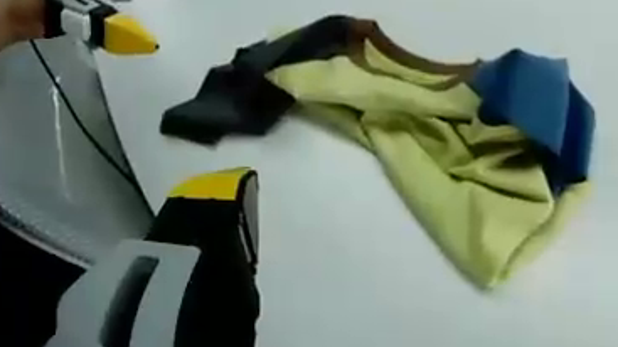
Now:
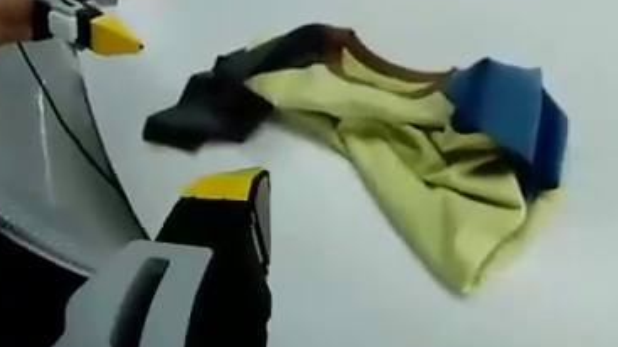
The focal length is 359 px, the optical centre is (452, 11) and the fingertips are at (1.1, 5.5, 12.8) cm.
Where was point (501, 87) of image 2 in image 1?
[528, 78]
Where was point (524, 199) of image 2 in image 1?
[551, 192]
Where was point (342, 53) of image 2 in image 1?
[364, 44]
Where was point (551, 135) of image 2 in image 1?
[578, 127]
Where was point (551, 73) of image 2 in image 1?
[576, 63]
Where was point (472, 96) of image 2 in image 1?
[499, 88]
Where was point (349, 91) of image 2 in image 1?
[372, 83]
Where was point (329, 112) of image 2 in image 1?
[352, 104]
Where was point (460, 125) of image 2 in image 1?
[488, 117]
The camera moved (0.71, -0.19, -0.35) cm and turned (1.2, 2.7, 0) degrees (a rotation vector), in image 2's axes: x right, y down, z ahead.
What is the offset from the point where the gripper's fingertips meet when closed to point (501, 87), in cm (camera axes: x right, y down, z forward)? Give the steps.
Match in image 1: (528, 78)
Lens distortion: too large to triangulate
Estimated depth: about 22.4 cm
Right of the camera: about 3.1 cm
Down from the camera: about 4.9 cm
From the fingertips = (right, down, depth) - fingertips = (3.1, 4.9, 22.4) - (1.1, 5.5, 12.8) = (2.0, -0.6, 9.6) cm
Would the fingertips close on that exact spot? no
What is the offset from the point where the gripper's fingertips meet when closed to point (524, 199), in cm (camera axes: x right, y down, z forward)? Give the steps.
Match in image 1: (551, 192)
Lens distortion: too large to triangulate
Estimated depth: about 20.8 cm
Right of the camera: about 4.7 cm
Down from the camera: about 12.3 cm
From the fingertips = (right, down, depth) - fingertips = (4.7, 12.3, 20.8) - (1.1, 5.5, 12.8) = (3.6, 6.8, 8.0) cm
Would the fingertips close on that exact spot? no
